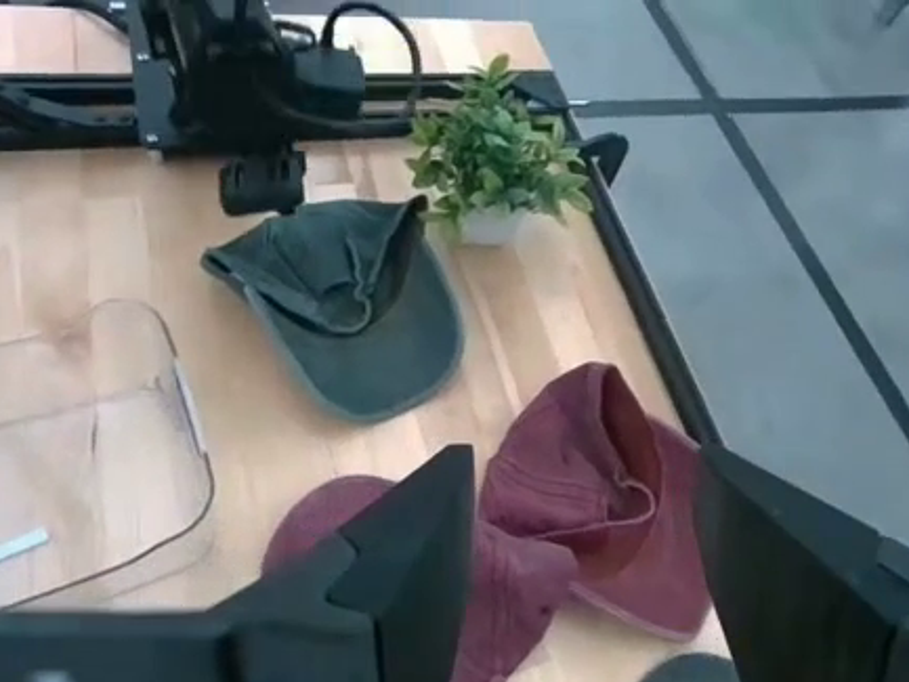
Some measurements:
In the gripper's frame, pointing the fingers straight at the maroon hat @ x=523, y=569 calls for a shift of 0.004 m left and 0.229 m down.
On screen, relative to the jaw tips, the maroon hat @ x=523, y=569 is lower.
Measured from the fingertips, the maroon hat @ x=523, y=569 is 0.367 m away.
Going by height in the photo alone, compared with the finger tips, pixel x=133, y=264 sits higher.
